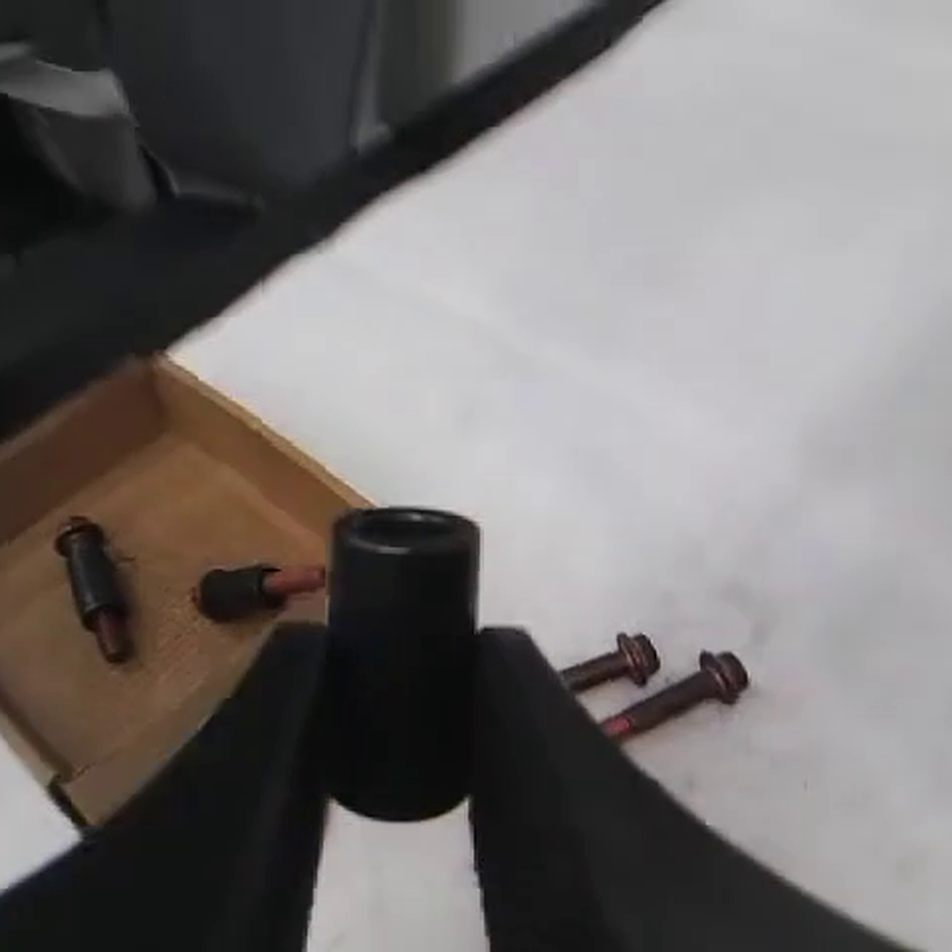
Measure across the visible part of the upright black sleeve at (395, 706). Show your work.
True span ≈ 3.6 cm
Edge pixels: (389, 820), (408, 508)
Apparent span = √((408 - 389)² + (820 - 508)²) = 313 px
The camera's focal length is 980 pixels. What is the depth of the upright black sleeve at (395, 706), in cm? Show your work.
Distance = focal length × true span / apparent span = 980 × 3.6 / 313 = 11.3 cm
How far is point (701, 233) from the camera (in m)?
0.553
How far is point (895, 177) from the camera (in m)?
0.566
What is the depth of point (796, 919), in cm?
6.2
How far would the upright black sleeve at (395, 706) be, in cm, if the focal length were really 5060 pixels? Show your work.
Distance = focal length × true span / apparent span = 5060 × 3.6 / 313 = 58.2 cm
